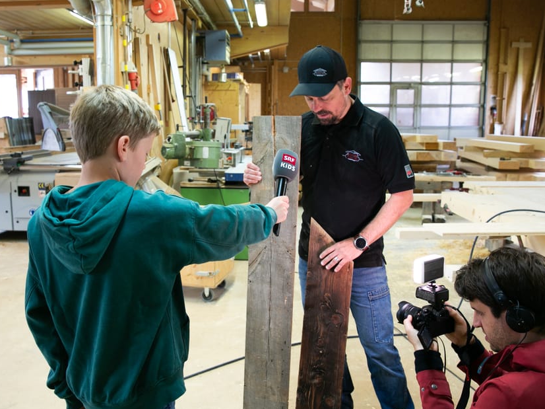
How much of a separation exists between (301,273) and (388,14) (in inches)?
455

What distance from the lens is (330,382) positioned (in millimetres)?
1927

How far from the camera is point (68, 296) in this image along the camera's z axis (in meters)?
1.12

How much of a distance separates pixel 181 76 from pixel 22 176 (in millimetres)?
2427

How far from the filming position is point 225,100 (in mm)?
8181

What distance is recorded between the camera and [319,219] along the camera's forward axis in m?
2.01

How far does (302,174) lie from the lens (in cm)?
207

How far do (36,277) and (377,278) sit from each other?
49.0 inches

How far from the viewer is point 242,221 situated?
1.17 metres

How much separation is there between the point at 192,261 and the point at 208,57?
21.7 feet

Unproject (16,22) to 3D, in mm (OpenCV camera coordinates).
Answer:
(-3779, -2676, 7398)

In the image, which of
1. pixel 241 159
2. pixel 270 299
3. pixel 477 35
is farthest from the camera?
pixel 477 35

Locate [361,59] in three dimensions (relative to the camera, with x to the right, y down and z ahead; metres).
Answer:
(2.21, -3.60, 12.19)

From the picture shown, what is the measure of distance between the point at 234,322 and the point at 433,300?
237cm

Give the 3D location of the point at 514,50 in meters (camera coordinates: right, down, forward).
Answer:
(6.09, -3.86, 12.23)

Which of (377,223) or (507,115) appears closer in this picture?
(377,223)

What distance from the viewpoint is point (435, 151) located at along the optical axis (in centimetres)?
697

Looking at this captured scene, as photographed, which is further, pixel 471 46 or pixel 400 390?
pixel 471 46

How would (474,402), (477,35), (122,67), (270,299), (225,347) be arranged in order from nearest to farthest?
(474,402), (270,299), (225,347), (122,67), (477,35)

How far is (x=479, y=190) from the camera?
135 inches

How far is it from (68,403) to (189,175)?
4.46 meters

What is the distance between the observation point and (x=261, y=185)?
5.96ft

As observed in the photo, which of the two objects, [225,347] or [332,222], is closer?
[332,222]
